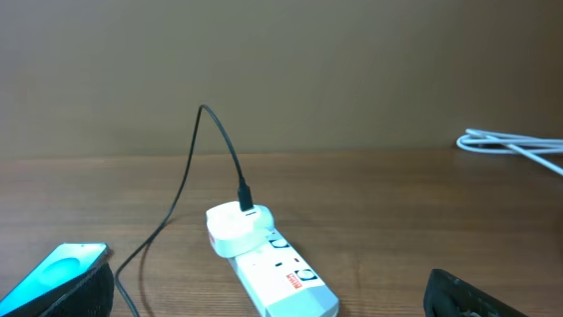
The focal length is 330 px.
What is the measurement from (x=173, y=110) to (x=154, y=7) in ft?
0.586

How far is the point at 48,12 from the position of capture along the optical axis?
540 millimetres

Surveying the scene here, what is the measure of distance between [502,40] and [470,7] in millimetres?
81

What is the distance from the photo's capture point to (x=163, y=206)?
47.7 cm

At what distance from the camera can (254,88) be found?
23.27 inches

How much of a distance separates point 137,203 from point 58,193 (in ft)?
0.523

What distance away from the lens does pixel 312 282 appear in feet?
1.000

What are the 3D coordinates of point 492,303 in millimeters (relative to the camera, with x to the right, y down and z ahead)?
(47, 32, 72)

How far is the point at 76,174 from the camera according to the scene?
586mm

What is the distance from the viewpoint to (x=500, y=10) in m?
0.523

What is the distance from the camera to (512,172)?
528 millimetres

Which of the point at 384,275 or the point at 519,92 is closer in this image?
the point at 384,275

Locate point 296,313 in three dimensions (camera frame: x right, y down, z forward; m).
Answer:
(0.013, 0.131, 0.270)

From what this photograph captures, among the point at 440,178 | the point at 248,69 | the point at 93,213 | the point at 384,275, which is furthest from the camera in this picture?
the point at 248,69

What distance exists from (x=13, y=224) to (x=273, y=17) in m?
0.504

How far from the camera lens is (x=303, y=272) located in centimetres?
31.6

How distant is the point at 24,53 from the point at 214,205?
463 mm

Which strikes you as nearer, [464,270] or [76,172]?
[464,270]

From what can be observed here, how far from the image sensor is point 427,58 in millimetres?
559

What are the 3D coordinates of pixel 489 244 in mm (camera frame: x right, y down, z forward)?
(238, 99, 376)

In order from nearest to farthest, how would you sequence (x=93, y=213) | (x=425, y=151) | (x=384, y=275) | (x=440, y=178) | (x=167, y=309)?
1. (x=167, y=309)
2. (x=384, y=275)
3. (x=93, y=213)
4. (x=440, y=178)
5. (x=425, y=151)

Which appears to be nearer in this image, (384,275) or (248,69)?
(384,275)

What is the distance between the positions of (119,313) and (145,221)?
15.7 cm
